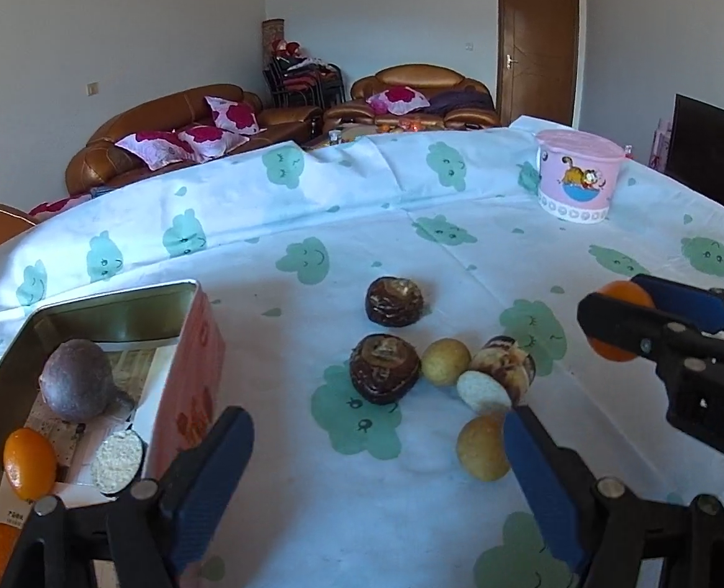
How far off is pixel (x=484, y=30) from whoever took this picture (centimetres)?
about 312.3 cm
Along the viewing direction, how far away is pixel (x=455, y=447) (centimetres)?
about 16.3 cm
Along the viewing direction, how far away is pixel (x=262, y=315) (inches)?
about 10.0 in
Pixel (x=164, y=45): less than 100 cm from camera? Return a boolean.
false
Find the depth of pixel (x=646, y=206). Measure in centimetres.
about 33.7 cm
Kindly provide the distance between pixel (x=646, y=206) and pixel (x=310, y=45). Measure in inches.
about 170.8 in
